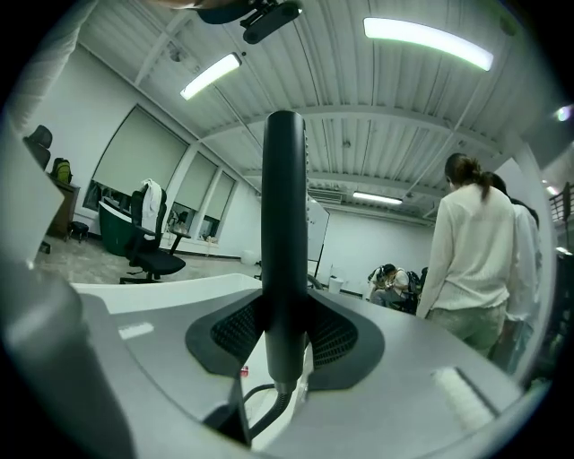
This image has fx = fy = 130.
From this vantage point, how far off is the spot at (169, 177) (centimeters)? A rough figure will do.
About 241 cm.
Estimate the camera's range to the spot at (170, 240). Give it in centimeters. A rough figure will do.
About 261 cm.
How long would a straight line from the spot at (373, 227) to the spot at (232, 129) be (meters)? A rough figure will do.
Just about 4.47 m.
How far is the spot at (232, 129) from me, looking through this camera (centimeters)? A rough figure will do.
It's about 213 cm away.
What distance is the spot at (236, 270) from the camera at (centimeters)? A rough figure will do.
Estimated at 334 cm.
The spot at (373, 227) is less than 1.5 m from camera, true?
no
